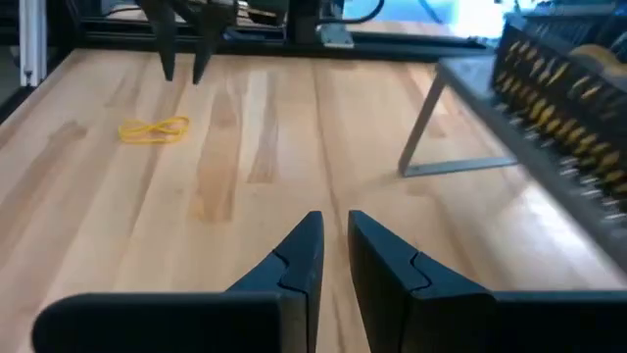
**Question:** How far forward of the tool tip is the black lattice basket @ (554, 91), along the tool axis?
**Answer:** 9.9 cm

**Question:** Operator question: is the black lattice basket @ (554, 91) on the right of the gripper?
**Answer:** yes

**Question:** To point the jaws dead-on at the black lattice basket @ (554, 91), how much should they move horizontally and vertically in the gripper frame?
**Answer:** 13.4 cm right; 3.6 cm up

